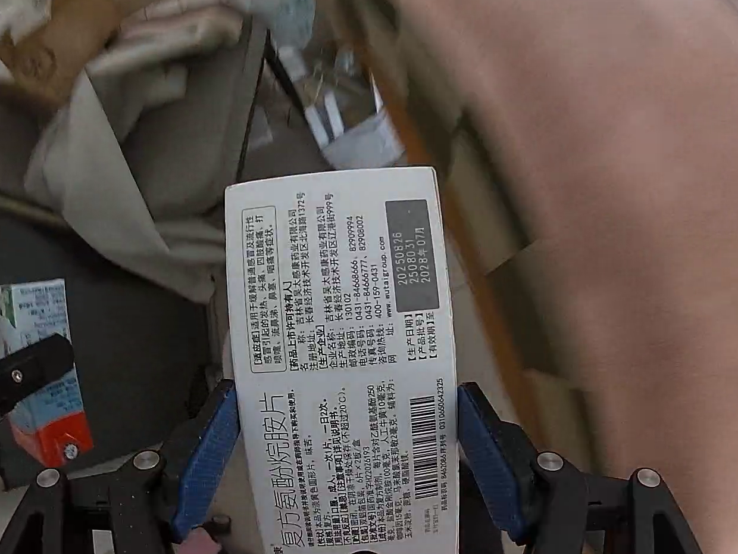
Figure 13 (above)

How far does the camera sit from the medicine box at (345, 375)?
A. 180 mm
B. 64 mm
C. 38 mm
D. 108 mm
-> D
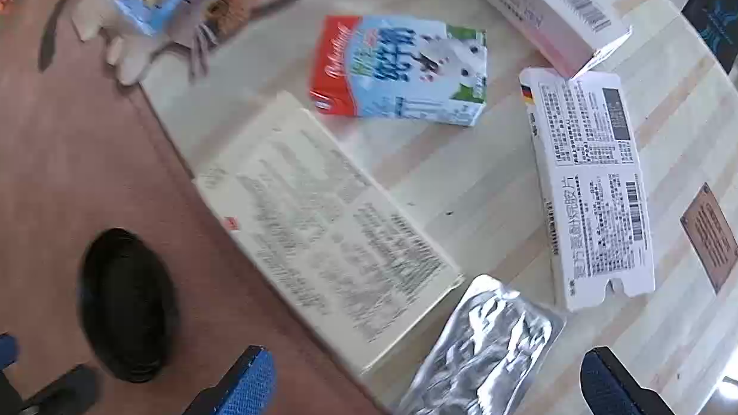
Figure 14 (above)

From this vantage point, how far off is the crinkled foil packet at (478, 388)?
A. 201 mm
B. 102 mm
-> A
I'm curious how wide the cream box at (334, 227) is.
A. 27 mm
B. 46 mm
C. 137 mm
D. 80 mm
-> D
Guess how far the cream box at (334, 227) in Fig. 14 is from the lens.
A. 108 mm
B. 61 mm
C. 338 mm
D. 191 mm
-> D
